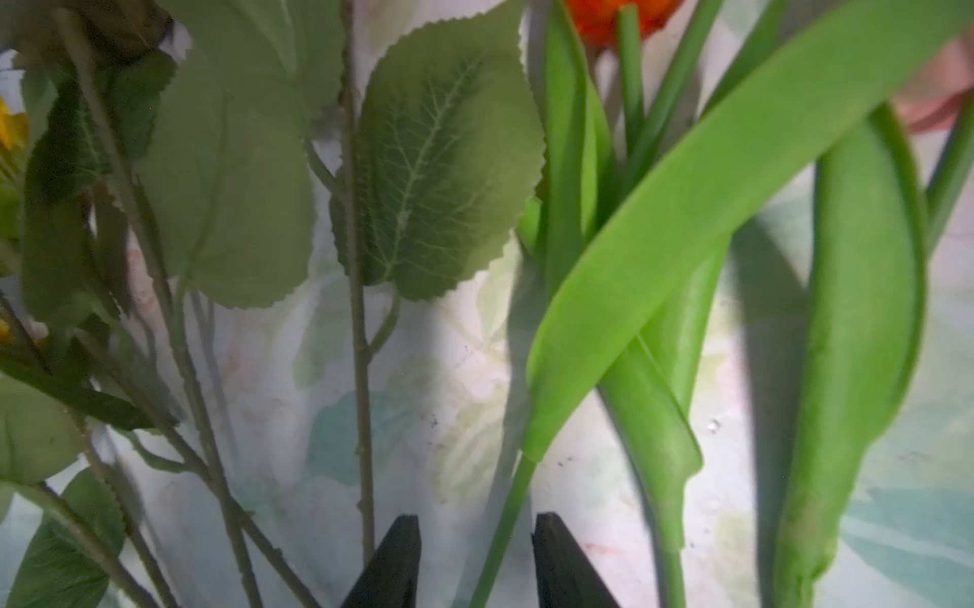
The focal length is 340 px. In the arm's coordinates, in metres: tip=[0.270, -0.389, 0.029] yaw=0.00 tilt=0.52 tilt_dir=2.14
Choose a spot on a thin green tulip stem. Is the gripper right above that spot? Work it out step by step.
Thin green tulip stem: pixel (525, 467)
Where the gripper would land: (492, 486)
Offset right in the picture ≈ 0.012 m
Offset up in the picture ≈ 0.008 m
Picture right, in the arm's axes = (cos(yaw), sin(yaw)) = (cos(0.00), sin(0.00)) = (1.000, 0.000)
Picture up, in the arm's axes = (-sin(yaw), cos(yaw)) = (0.000, 1.000)
Move = offset right × picture right + offset up × picture up = 0.012 × (1.000, 0.000) + 0.008 × (0.000, 1.000) = (0.012, 0.008) m
Goal = tip + move = (0.270, -0.389) + (0.012, 0.008) = (0.282, -0.381) m
Distance to move = √(0.012² + 0.008²) = 0.014 m
Lined up (within 0.02 m)? 0.014 < 0.02, so yes
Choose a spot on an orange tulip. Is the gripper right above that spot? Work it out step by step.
Orange tulip: pixel (600, 34)
Where the gripper would land: (492, 486)
Offset right in the picture ≈ 0.032 m
Offset up in the picture ≈ 0.121 m
Picture right, in the arm's axes = (cos(yaw), sin(yaw)) = (cos(0.00), sin(0.00)) = (1.000, 0.000)
Picture up, in the arm's axes = (-sin(yaw), cos(yaw)) = (0.000, 1.000)
Move = offset right × picture right + offset up × picture up = 0.032 × (1.000, 0.000) + 0.121 × (0.000, 1.000) = (0.032, 0.121) m
Goal = tip + move = (0.270, -0.389) + (0.032, 0.121) = (0.302, -0.268) m
Distance to move = √(0.032² + 0.121²) = 0.125 m
Lined up (within 0.02 m)? 0.125 ≥ 0.02, so no
